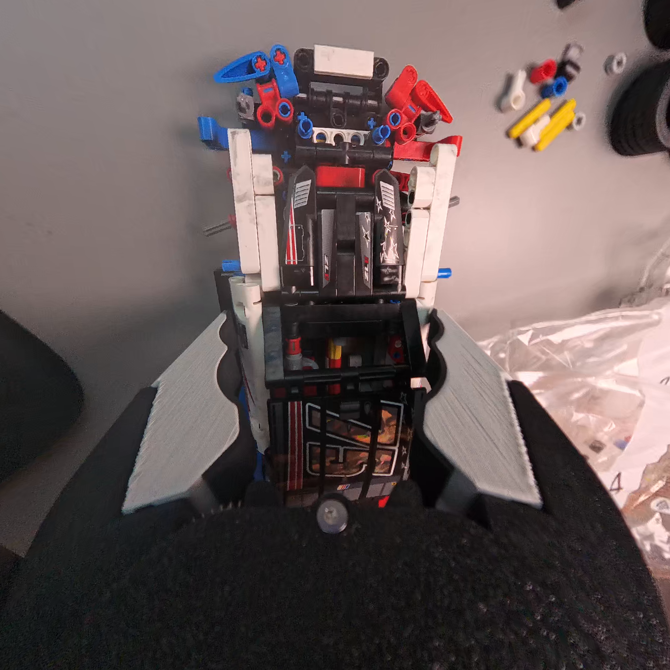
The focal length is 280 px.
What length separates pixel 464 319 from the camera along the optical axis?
199 mm

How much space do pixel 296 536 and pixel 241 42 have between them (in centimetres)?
18.4

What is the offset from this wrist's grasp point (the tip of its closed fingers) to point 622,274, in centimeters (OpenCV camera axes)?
(20.8, -3.0, 5.1)

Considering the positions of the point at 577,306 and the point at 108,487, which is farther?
the point at 577,306

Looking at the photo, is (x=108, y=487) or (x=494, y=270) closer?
(x=108, y=487)

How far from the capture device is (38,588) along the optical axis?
0.046 m

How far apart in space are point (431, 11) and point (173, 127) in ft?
0.432

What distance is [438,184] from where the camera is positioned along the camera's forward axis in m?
0.119

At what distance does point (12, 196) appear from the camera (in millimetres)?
133

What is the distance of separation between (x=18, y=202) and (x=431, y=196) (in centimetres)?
19.3

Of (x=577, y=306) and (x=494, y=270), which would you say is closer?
(x=494, y=270)

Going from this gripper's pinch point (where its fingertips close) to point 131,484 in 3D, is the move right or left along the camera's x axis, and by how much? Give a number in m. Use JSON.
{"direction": "left", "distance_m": 0.044}

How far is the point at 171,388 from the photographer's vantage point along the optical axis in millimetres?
84

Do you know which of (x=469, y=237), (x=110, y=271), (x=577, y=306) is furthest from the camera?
(x=577, y=306)

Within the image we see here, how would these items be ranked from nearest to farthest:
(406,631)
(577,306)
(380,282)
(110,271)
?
(406,631)
(380,282)
(110,271)
(577,306)

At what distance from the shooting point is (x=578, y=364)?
0.198 m

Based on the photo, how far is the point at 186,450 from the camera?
0.067 m

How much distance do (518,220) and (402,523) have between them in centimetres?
19.3

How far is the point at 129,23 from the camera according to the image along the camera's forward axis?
0.117 meters

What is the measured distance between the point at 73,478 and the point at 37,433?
158mm

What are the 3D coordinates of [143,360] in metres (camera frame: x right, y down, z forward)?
(-0.118, 0.016, 0.174)

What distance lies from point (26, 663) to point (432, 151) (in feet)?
0.557

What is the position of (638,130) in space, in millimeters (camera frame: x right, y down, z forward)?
(164, -110, 152)

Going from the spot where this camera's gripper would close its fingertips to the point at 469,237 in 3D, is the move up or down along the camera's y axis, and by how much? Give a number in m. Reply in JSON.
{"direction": "up", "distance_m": 0.046}

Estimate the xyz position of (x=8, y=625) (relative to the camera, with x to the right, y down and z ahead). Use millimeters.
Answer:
(-49, 44, 42)

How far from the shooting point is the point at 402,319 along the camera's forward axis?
0.130m

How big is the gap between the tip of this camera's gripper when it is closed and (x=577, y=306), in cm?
18.8
